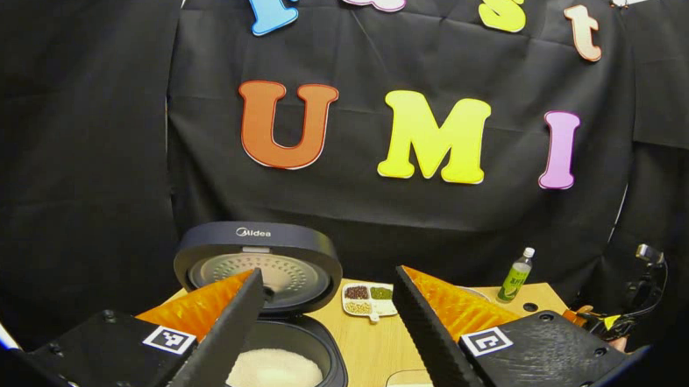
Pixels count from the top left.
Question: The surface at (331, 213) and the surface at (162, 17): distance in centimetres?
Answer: 94.2 centimeters

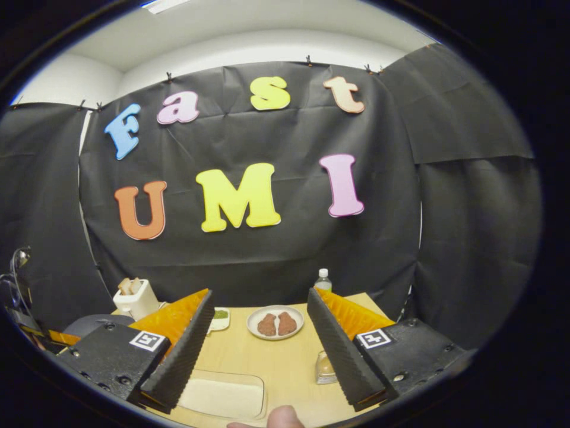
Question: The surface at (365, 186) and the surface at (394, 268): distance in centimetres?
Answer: 51.2 centimeters

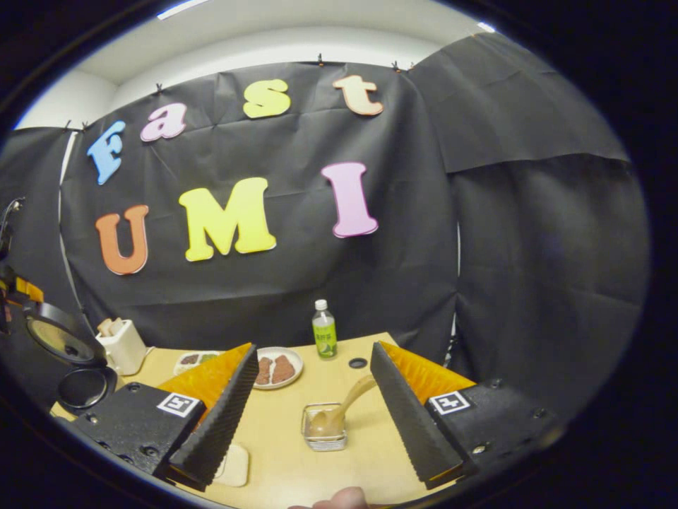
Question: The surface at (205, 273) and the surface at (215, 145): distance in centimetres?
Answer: 56.8 centimeters

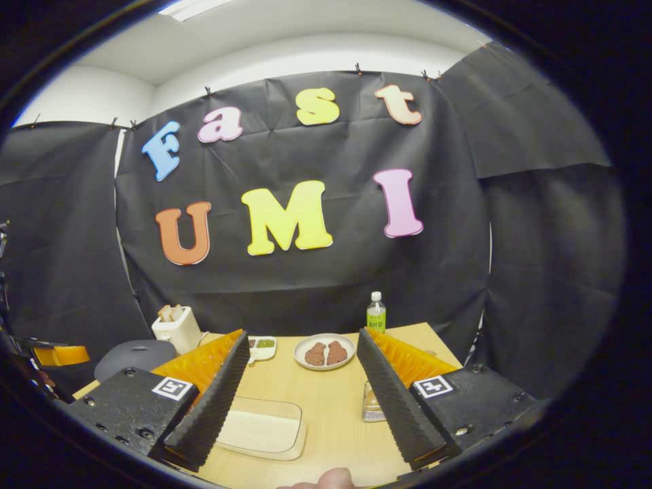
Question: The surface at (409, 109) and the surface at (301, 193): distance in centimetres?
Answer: 73.6 centimeters

